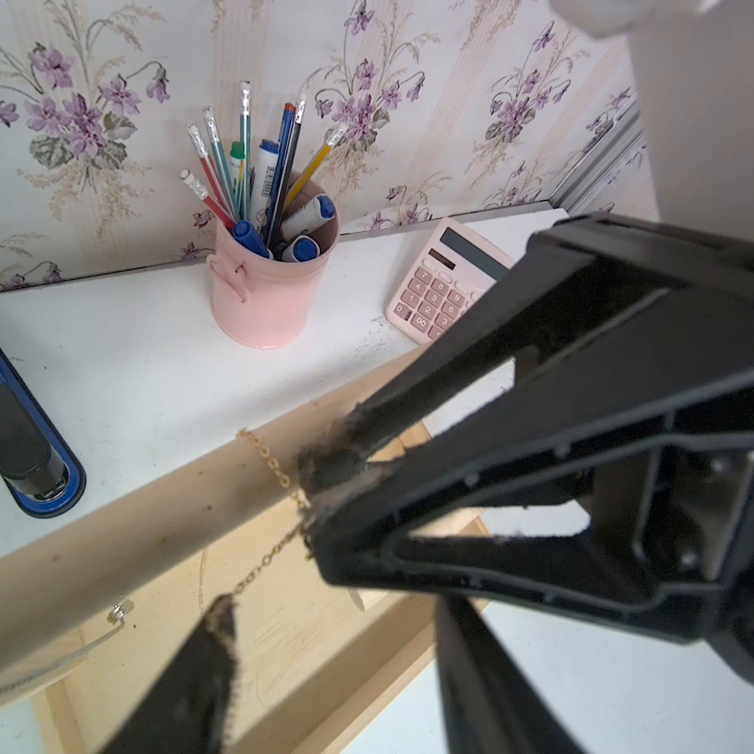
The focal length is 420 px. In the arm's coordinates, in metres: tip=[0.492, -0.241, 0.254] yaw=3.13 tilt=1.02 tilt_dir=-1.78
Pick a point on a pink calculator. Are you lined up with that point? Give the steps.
Pink calculator: pixel (461, 262)
Going straight down, the gripper lands at: (343, 611)
Gap right in the image ≈ 0.206 m
Gap up in the image ≈ 0.337 m
Image right, in the arm's axes = (cos(yaw), sin(yaw)) = (cos(3.13), sin(3.13)) = (-1.000, 0.012)
Image up, in the arm's axes = (-sin(yaw), cos(yaw)) = (-0.012, -1.000)
Move = gap right · image right + gap up · image up = 0.206 · (-1.000, 0.012) + 0.337 · (-0.012, -1.000) = (-0.210, -0.335) m
New position = tip + move = (0.492, -0.241) + (-0.210, -0.335) = (0.282, -0.576) m
Length of the move = √((-0.210)² + (-0.335)²) = 0.395 m
Lined up (within 0.02 m)? 0.395 ≥ 0.02, so no
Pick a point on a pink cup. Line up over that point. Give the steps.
Pink cup: pixel (264, 291)
Going straight down, the gripper lands at: (343, 611)
Gap right in the image ≈ -0.013 m
Gap up in the image ≈ 0.204 m
Image right, in the arm's axes = (cos(yaw), sin(yaw)) = (cos(3.13), sin(3.13)) = (-1.000, 0.012)
Image up, in the arm's axes = (-sin(yaw), cos(yaw)) = (-0.012, -1.000)
Move = gap right · image right + gap up · image up = -0.013 · (-1.000, 0.012) + 0.204 · (-0.012, -1.000) = (0.011, -0.204) m
New position = tip + move = (0.492, -0.241) + (0.011, -0.204) = (0.503, -0.445) m
Length of the move = √(0.011² + (-0.204)²) = 0.204 m
Lined up before the move (within 0.02 m)? 0.204 ≥ 0.02, so no
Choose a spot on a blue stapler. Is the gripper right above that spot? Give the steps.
Blue stapler: pixel (34, 459)
Going straight down, the gripper lands at: (343, 611)
Gap right in the image ≈ -0.133 m
Gap up in the image ≈ 0.077 m
Image right, in the arm's axes = (cos(yaw), sin(yaw)) = (cos(3.13), sin(3.13)) = (-1.000, 0.012)
Image up, in the arm's axes = (-sin(yaw), cos(yaw)) = (-0.012, -1.000)
Move = gap right · image right + gap up · image up = -0.133 · (-1.000, 0.012) + 0.077 · (-0.012, -1.000) = (0.132, -0.079) m
New position = tip + move = (0.492, -0.241) + (0.132, -0.079) = (0.624, -0.320) m
Length of the move = √(0.132² + (-0.079)²) = 0.154 m
Lined up (within 0.02 m)? 0.154 ≥ 0.02, so no
